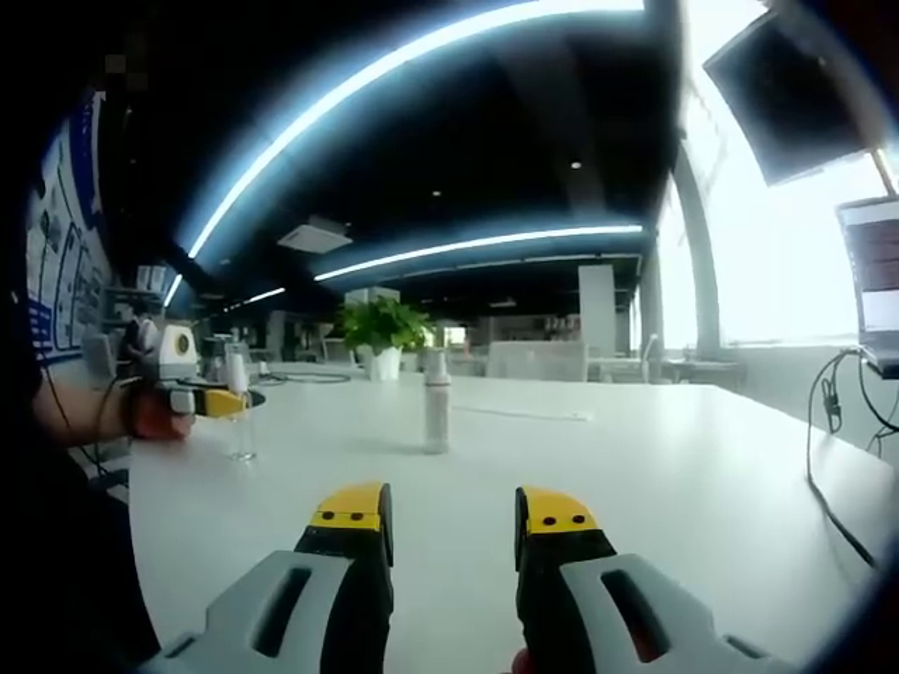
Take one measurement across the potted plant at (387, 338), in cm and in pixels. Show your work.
Real size: about 28.9 cm
Edge pixels: (344, 338), (423, 338)
Size in the image = 423 - 344 = 79 px
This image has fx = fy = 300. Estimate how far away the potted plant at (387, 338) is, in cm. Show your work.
Depth = focal length * real size / size in the image = 300 * 28.9 / 79 = 109.7 cm
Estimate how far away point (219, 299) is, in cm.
453.6
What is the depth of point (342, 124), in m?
1.92
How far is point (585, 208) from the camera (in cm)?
327.7
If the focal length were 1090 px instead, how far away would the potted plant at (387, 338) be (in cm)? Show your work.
Depth = focal length * real size / size in the image = 1090 * 28.9 / 79 = 398.7 cm
